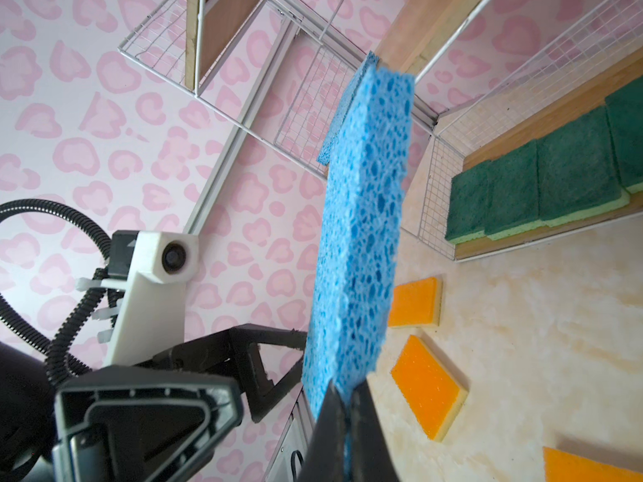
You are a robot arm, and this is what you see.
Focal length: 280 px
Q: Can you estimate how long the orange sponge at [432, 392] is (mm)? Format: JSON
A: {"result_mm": 109}
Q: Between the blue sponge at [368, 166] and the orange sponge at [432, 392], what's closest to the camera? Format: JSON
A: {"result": "blue sponge"}
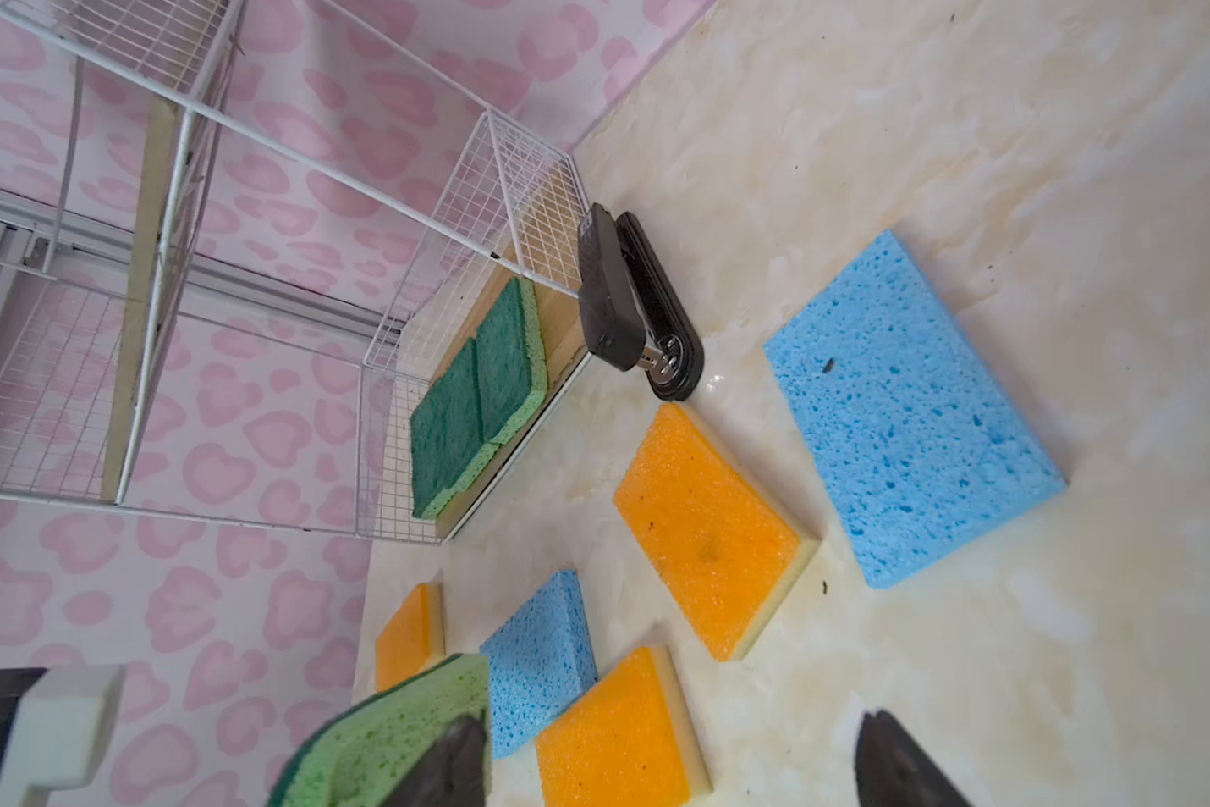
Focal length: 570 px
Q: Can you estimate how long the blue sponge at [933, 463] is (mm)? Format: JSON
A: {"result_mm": 118}
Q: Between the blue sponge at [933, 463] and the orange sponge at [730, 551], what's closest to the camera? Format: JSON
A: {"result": "blue sponge"}
